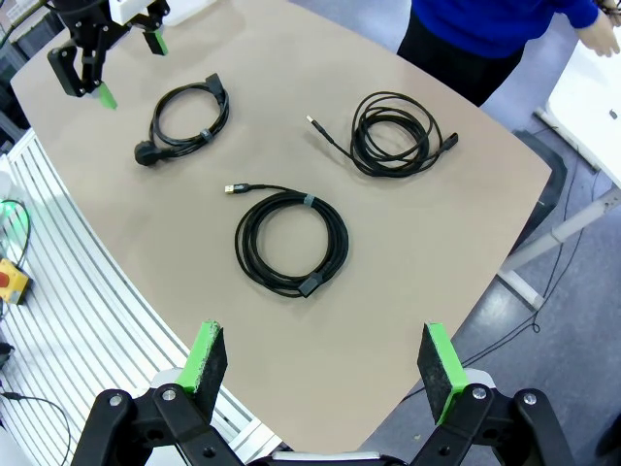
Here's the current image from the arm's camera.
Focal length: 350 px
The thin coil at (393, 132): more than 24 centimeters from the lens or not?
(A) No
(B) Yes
B
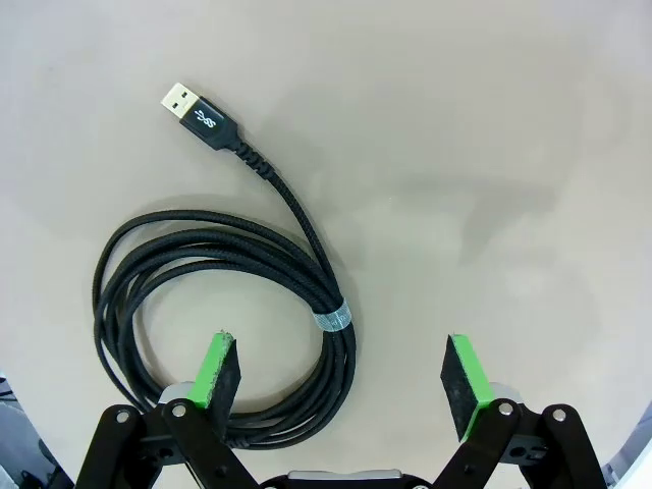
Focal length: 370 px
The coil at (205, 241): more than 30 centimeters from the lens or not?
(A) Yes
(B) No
B
